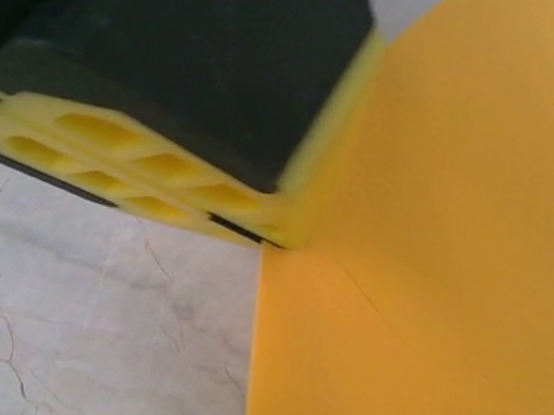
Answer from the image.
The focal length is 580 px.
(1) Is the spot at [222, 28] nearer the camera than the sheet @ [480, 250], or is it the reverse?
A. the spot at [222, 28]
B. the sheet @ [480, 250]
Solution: A.
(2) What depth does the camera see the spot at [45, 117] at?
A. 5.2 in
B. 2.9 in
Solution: B.
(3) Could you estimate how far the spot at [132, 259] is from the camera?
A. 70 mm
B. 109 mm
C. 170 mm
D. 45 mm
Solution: C.
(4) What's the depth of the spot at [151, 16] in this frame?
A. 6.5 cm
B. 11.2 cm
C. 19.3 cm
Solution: A.
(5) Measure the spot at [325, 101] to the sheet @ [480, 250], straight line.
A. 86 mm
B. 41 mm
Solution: A.
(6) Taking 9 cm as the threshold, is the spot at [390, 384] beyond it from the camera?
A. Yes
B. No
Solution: A.
